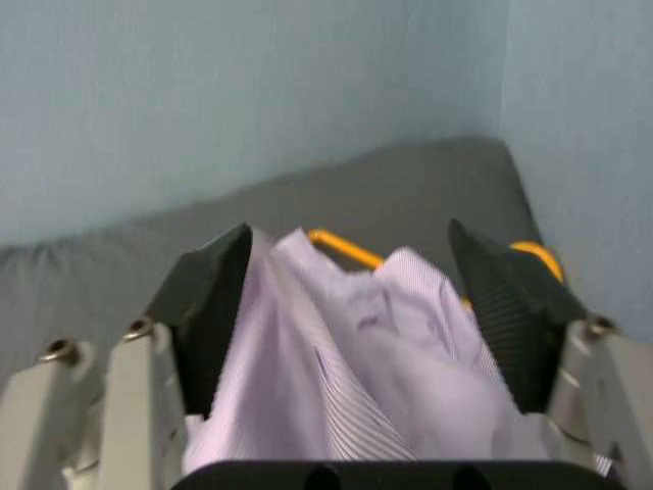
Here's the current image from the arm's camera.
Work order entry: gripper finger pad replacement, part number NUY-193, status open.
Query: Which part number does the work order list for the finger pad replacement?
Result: The work order lists part number NUY-193.
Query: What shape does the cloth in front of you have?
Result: It is an irregular, crumpled heap with raised folds and peaks.
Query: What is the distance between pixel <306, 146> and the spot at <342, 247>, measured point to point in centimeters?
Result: 15.2 centimeters.
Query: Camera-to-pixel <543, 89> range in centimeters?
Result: 33.2 centimeters.
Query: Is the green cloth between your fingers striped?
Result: The cloth is striped, but it is pale lavender rather than green.
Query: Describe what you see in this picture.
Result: A crumpled, pale lavender striped cloth sits between your two black gripper fingers, with something orange partly visible behind it, a dark grey surface beyond, and light blue-grey walls in the background.
